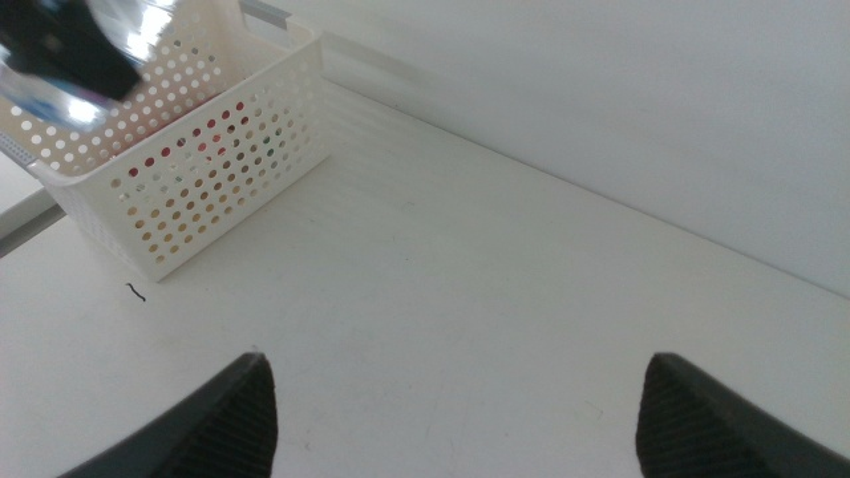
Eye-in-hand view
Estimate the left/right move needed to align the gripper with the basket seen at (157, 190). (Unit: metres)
left by 0.227 metres
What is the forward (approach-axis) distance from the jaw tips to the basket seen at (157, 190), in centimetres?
37.6 centimetres
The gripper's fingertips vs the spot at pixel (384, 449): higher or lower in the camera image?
higher
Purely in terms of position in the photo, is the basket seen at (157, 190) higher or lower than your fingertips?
higher
